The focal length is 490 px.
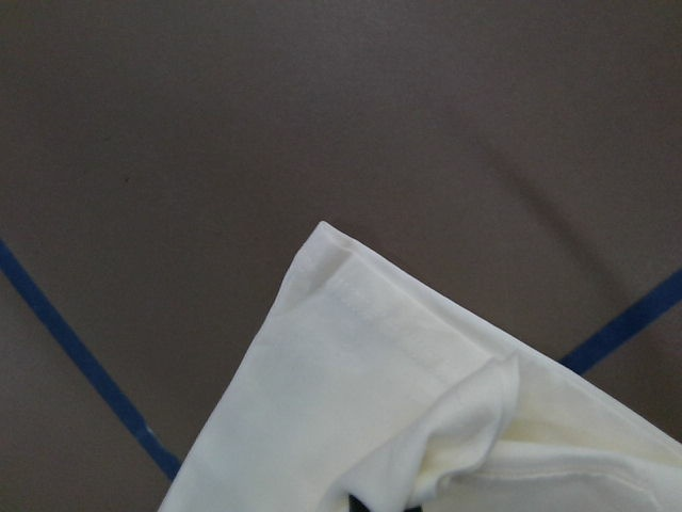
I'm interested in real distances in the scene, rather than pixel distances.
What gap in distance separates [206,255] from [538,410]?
15.6 cm

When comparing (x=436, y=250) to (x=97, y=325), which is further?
(x=97, y=325)

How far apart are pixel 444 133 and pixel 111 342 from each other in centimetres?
18.1

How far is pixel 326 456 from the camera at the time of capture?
0.705ft

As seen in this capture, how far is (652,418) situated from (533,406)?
0.154 ft

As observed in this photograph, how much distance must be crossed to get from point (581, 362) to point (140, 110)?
8.69 inches

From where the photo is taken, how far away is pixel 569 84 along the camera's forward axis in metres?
0.20

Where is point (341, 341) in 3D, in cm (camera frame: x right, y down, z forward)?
(0.0, 3.8, 21.1)

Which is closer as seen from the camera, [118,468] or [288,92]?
[288,92]

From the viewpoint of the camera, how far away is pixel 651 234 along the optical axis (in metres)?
0.19

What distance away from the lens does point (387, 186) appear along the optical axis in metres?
0.21

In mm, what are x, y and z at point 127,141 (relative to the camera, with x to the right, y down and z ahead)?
(-100, -53, 229)

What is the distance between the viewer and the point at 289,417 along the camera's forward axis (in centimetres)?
21.7

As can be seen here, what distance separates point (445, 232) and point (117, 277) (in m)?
0.15

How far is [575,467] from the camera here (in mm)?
190

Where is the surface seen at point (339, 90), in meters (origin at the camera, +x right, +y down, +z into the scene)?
(-0.001, -0.071, 0.212)

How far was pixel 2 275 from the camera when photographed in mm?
243

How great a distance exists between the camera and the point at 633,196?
0.19m

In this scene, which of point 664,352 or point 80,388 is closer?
point 664,352

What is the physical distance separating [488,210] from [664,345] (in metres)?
0.09

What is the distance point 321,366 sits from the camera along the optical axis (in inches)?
8.41
